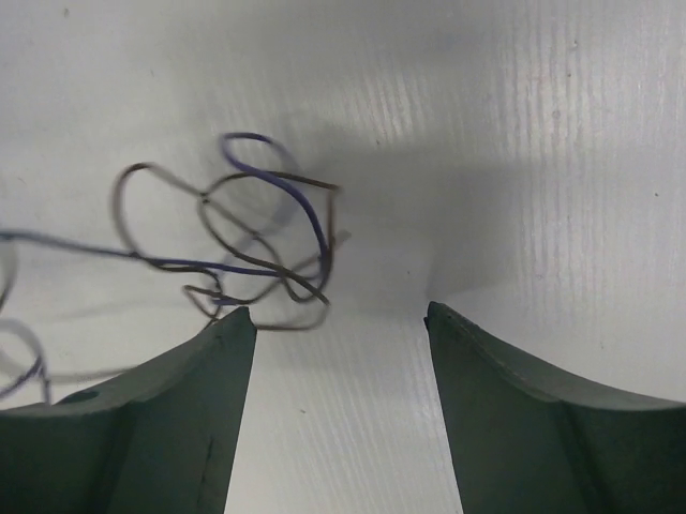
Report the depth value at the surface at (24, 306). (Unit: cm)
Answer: Depth: 20.9 cm.
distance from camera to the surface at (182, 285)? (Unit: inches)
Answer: The depth is 7.2 in.
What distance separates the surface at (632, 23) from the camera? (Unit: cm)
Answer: Looks like 12.0 cm.
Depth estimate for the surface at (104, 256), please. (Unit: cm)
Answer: 18.7 cm.
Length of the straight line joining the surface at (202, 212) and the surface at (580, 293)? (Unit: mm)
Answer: Looks like 148 mm.
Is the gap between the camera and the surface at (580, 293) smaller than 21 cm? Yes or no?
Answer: Yes.
